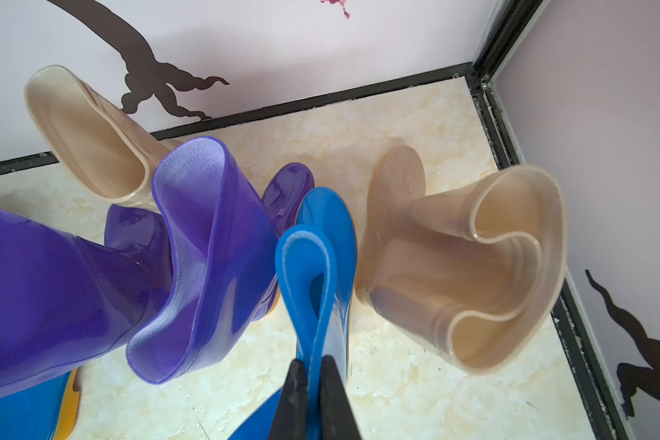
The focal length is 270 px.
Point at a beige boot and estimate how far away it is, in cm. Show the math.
Location: (475, 233)
Endpoints: (447, 359), (474, 183)
Span in pixels = √((474 − 447)² + (359 − 183)²) = 178 px
Physical span ≈ 11.0 cm
Distance from the camera = focal length × physical span / span in pixels = 270 × 11.0 / 178 = 16.7 cm
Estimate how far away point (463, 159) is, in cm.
45.6
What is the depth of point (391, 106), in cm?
49.9
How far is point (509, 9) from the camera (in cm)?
42.1
